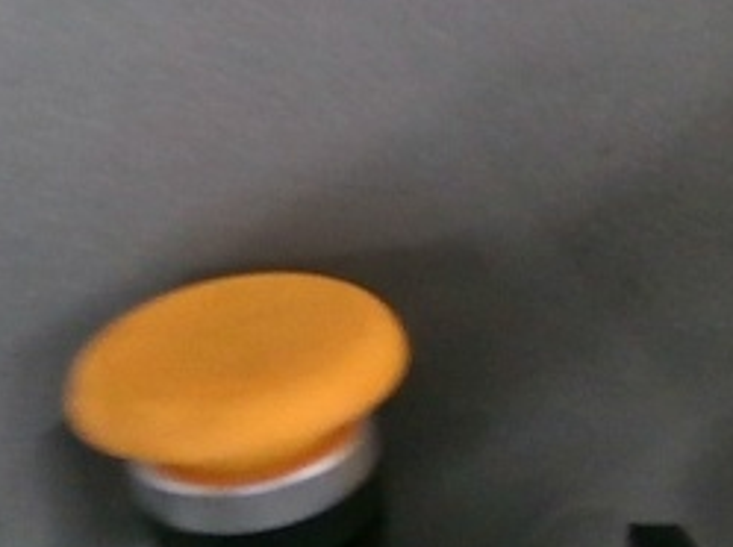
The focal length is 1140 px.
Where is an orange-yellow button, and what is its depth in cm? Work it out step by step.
Location: (231, 380)
Edges: (70, 407), (407, 351)
Size in the image = sqrt((407 - 70)^2 + (407 - 351)^2) = 342 px
Physical size: about 3.8 cm
Distance from the camera = focal length * physical size / size in the image = 1140 * 3.8 / 342 = 12.7 cm
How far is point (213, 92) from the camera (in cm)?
14.3
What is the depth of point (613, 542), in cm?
16.1
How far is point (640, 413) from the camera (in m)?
0.155
